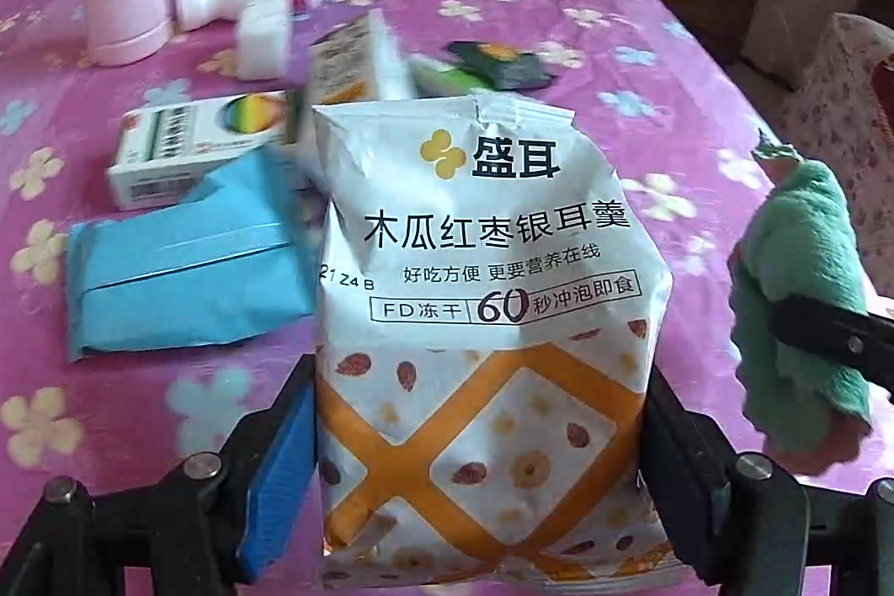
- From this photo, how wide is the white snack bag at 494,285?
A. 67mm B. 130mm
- A
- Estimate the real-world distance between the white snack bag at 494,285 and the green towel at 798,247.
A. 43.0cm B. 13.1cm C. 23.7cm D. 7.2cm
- B
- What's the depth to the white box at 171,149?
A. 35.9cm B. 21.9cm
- B
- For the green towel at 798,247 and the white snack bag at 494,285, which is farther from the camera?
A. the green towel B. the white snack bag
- A
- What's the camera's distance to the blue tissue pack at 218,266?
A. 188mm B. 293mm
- A
